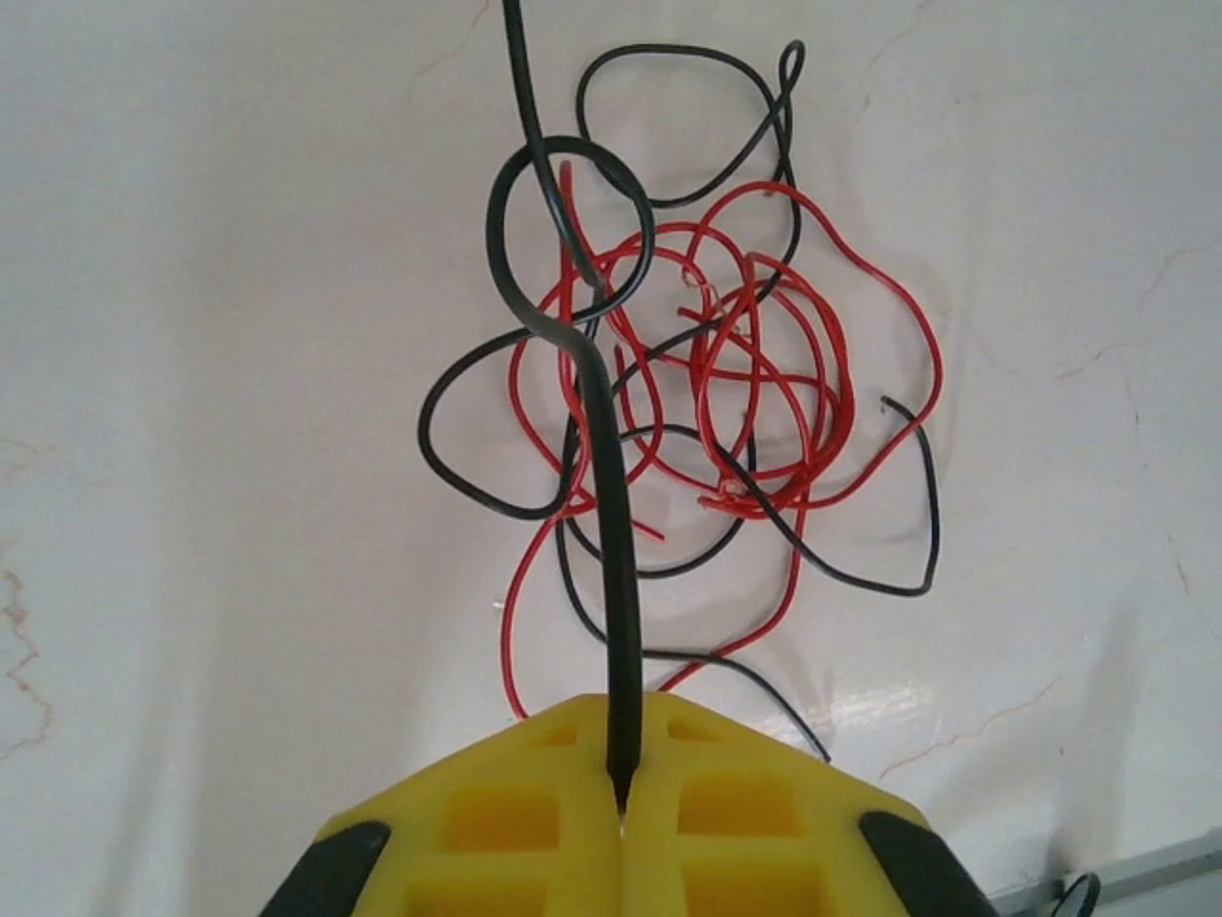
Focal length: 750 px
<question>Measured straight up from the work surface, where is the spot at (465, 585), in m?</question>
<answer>0.000</answer>
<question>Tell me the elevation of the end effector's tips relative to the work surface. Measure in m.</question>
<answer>0.198</answer>
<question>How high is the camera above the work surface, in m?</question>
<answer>0.290</answer>
